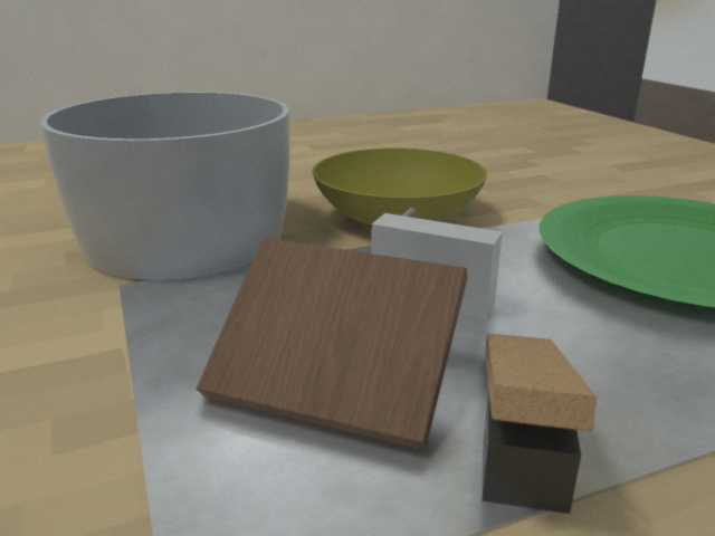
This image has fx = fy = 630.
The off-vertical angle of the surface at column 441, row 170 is 32°.
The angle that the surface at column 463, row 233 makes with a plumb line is 89°.
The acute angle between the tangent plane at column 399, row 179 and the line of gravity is 46°.
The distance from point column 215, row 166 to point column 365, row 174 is 0.257 meters.
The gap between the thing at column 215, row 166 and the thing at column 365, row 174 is 0.028 meters.
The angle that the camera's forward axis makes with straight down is 65°.
